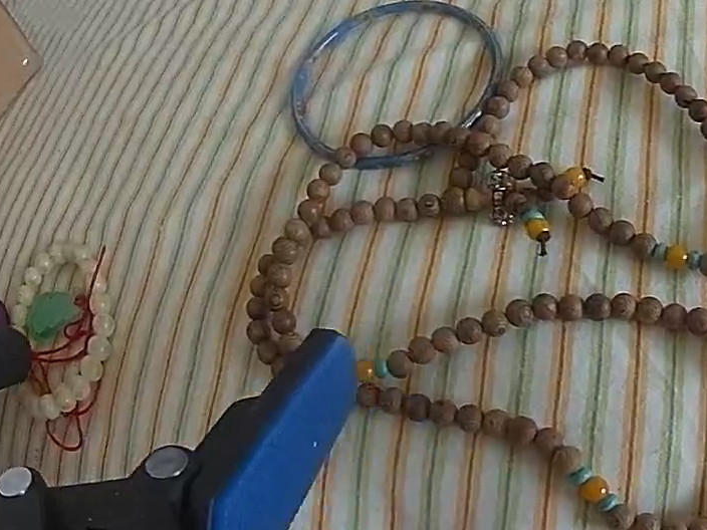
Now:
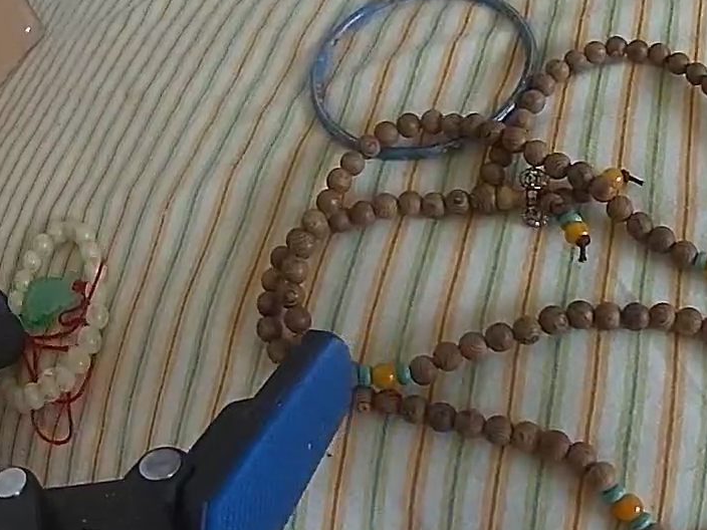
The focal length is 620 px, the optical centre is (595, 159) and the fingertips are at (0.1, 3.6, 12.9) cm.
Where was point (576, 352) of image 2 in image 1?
[543, 343]
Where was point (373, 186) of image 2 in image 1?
[351, 194]
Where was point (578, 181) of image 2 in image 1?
[540, 180]
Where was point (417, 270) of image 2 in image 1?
[393, 272]
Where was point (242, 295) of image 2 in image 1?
[233, 302]
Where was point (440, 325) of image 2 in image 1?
[415, 322]
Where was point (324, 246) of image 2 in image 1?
[307, 252]
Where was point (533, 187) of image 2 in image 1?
[498, 188]
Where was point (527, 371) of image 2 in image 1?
[497, 362]
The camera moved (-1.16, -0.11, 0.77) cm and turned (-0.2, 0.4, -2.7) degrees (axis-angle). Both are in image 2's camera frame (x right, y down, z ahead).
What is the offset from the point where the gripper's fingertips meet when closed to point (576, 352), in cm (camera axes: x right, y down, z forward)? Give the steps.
In image 1: (543, 343)
Lens distortion: small
Corrected for the turn = (543, 343) rotated by (0.2, -0.4, 2.7) degrees = (530, 338)
Shift in x = 530 - 576 = -46 px
Pixels from centre = 530 - 595 = -65 px
Depth = (focal length * move right - pixels from centre * move ahead) / shift = (620 * (-1.16) - (-65) * 0.77) / (-46) = (-719.2 - (-50.05)) / (-46) = -669.15 / (-46) = 14.5 cm
Right of the camera: about -0.4 cm
Down from the camera: about 4.7 cm
Offset = (right, down, depth) - fingertips = (-0.4, 4.7, 14.5) - (0.1, 3.6, 12.9) = (-0.5, 1.1, 1.6) cm
Between the fingers? maybe
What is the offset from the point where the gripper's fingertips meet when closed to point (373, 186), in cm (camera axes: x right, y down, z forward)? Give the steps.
In image 1: (351, 194)
Lens distortion: too large to triangulate
Estimated depth: about 16.1 cm
Right of the camera: about -6.0 cm
Down from the camera: about 0.7 cm
Offset = (right, down, depth) - fingertips = (-6.0, 0.7, 16.1) - (0.1, 3.6, 12.9) = (-6.1, -2.9, 3.2) cm
Between the fingers? no
